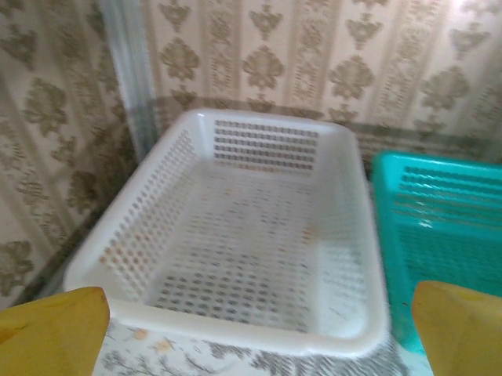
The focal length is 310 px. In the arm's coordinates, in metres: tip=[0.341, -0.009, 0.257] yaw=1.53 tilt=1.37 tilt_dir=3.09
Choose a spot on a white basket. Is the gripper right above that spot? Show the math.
White basket: at (259, 235)
Where the gripper would land: below the picture
Error right in the picture ≈ 0.016 m
Error up in the picture ≈ 0.243 m
Picture right, in the arm's axes = (cos(yaw), sin(yaw)) = (cos(1.53), sin(1.53)) = (0.041, 0.999)
Picture up, in the arm's axes = (-sin(yaw), cos(yaw)) = (-0.999, 0.041)
Move = error right × picture right + error up × picture up = 0.016 × (0.041, 0.999) + 0.243 × (-0.999, 0.041) = (-0.242, 0.026) m
Goal = tip + move = (0.341, -0.009) + (-0.242, 0.026) = (0.099, 0.017) m
Length of the move = √((-0.242)² + 0.026²) = 0.243 m
Lined up (within 0.02 m)? 0.243 ≥ 0.02, so no
